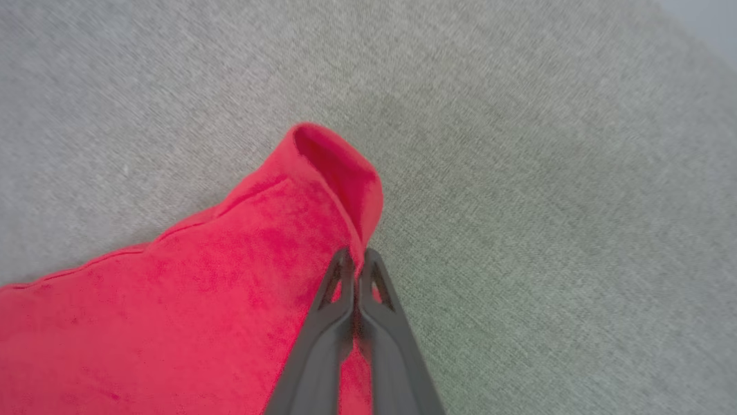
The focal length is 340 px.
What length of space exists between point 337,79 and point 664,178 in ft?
0.433

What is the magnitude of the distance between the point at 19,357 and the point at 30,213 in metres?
0.068

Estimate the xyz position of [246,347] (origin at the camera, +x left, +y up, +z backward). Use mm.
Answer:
(49, -56, -131)

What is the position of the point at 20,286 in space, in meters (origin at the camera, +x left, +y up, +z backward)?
(0.160, -0.036, -0.143)

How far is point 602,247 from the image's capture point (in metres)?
0.130

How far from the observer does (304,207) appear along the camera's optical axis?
0.129 metres

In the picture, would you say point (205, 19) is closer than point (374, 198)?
No

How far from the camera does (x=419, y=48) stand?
140 millimetres

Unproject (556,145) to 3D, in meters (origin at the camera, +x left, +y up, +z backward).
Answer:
(-0.072, 0.024, -0.134)

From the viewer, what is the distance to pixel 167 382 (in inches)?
5.26

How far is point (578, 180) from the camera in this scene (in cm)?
13.3

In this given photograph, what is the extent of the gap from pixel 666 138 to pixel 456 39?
0.090 metres

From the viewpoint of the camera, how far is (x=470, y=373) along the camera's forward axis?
129 mm

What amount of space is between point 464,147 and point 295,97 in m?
0.071

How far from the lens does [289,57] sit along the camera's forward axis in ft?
0.468

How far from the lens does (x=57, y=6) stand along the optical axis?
0.505 feet

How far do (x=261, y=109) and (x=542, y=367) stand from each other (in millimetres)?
150

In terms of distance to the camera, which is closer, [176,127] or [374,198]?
[374,198]

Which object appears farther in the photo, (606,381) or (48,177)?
(48,177)

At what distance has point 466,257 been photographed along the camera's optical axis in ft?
0.432

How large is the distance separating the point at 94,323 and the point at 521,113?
197mm
